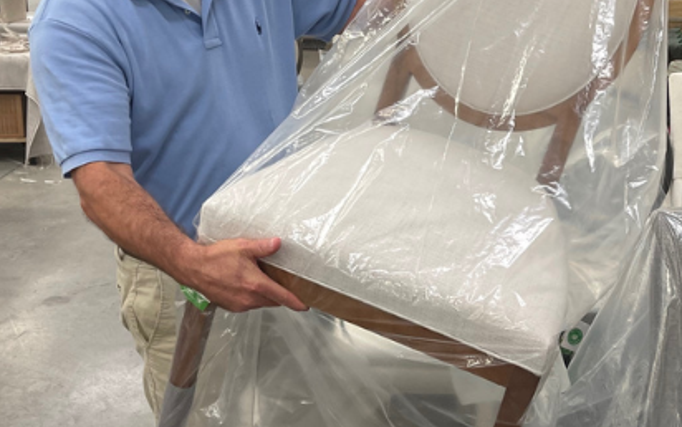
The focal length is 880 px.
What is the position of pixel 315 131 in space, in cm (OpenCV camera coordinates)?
(-3, -10, 106)

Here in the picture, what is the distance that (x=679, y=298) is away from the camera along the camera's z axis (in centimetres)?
119

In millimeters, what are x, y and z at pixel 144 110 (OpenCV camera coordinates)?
(-264, -141, 1209)

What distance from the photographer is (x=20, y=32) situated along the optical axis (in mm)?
5662

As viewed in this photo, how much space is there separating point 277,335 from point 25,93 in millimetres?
4027

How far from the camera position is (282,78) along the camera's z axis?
1.36 meters

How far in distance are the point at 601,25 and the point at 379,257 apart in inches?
15.6

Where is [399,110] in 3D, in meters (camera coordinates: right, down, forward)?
(0.07, -0.13, 1.07)

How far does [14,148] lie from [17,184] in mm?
776

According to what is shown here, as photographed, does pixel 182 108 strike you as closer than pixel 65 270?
Yes

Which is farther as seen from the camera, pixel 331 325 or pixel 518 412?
pixel 331 325

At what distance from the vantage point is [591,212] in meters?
1.02

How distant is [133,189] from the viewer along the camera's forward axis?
105cm

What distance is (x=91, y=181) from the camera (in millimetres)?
1065

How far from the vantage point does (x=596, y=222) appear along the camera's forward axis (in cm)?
103

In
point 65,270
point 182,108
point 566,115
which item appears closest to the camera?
point 566,115

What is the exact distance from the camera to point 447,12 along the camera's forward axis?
1.06m

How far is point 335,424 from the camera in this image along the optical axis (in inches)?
44.0

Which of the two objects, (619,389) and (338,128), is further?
(619,389)

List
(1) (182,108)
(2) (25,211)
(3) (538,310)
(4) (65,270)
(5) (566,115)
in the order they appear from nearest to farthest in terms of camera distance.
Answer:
1. (3) (538,310)
2. (5) (566,115)
3. (1) (182,108)
4. (4) (65,270)
5. (2) (25,211)

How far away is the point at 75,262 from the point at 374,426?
2638mm

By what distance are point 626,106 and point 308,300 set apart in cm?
44

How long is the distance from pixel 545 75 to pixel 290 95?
481 millimetres
